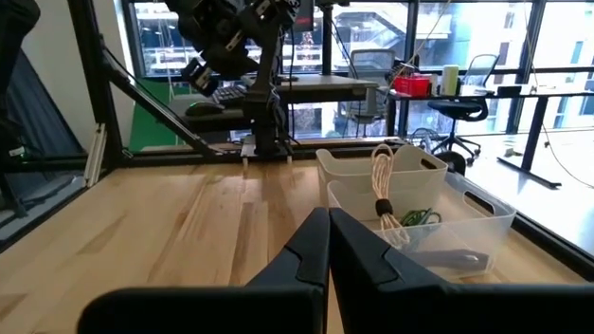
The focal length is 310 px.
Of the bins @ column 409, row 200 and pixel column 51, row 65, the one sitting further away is pixel column 51, row 65.
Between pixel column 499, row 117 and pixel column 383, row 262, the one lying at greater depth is pixel column 499, row 117.
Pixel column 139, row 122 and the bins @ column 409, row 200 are 351 centimeters apart.
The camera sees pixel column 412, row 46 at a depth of 365 centimeters.
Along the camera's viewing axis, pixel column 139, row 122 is 338 centimeters out.
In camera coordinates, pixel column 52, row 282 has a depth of 36 centimeters.
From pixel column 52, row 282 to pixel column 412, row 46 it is 401 centimeters.
